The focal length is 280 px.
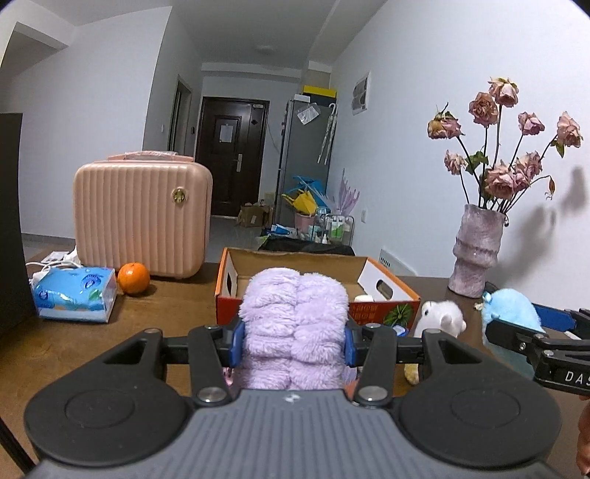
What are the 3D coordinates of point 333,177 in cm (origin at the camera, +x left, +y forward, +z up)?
(-41.8, 285.2, 73.2)

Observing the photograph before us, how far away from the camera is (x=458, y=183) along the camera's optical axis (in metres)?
0.97

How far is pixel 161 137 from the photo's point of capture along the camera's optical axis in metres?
2.77

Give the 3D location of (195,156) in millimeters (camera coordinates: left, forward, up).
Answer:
(1726, 4429, 1571)

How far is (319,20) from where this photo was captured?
2.21 meters

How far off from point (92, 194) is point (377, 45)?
2.27 m

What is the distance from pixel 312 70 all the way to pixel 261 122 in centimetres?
146.2

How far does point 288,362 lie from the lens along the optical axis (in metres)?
0.11

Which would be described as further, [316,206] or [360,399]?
[316,206]

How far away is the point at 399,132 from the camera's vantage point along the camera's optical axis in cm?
148.7

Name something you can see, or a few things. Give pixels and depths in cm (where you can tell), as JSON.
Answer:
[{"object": "brown table", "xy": [169, 313], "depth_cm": 41.5}, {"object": "grey fridge", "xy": [304, 154], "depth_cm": 297.5}, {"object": "cardboard box", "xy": [295, 263]}, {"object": "purple plush", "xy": [293, 324], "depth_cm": 12.0}, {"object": "dark door", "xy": [232, 154], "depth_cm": 452.7}]

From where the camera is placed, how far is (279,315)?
123 mm

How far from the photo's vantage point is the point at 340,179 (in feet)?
8.58

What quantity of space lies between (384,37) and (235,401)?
237.2 cm

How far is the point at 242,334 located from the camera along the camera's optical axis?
11.5 cm

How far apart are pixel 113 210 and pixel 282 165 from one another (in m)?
2.67

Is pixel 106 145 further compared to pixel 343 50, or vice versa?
pixel 343 50

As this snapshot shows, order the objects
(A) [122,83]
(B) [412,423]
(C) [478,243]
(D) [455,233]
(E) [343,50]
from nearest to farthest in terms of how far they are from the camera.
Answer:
1. (B) [412,423]
2. (C) [478,243]
3. (D) [455,233]
4. (A) [122,83]
5. (E) [343,50]
